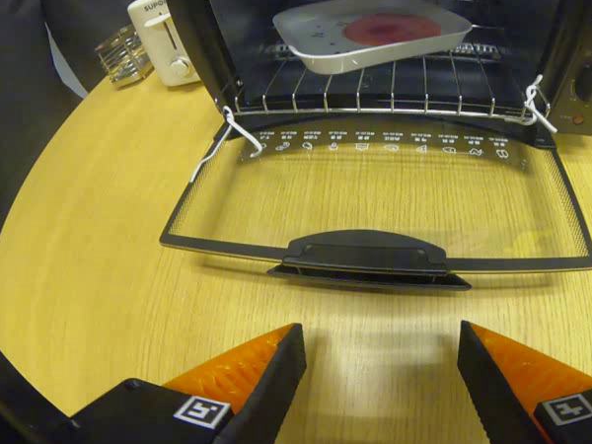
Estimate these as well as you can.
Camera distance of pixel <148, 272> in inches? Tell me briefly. The depth at pixel <148, 272> is 8.7 in.
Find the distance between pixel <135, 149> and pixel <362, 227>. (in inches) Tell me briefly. As the crow flies, pixel <135, 149> to pixel <362, 227> is 11.5 in.
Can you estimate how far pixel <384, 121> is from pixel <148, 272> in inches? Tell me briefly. From pixel <148, 272> to pixel <384, 121> it is 9.3 in.
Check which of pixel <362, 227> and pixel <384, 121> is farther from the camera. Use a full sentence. Of pixel <362, 227> and pixel <384, 121>, the one sitting further away is pixel <384, 121>.
